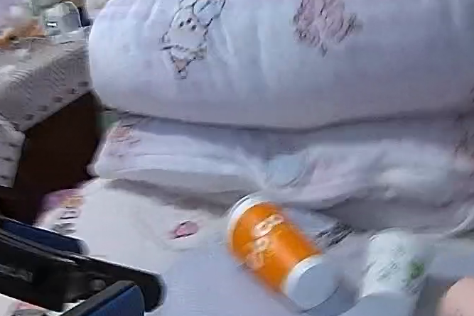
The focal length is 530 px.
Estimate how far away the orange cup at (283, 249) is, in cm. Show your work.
Actual size ≈ 7.2 cm
Edges: (256, 277), (302, 231)
Size in pixels = √((302 − 256)² + (277 − 231)²) = 65 px
Distance = focal length × actual size / size in pixels = 530 × 7.2 / 65 = 58.7 cm
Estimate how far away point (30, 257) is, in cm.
18.7
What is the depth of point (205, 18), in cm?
67.1
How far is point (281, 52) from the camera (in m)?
0.61
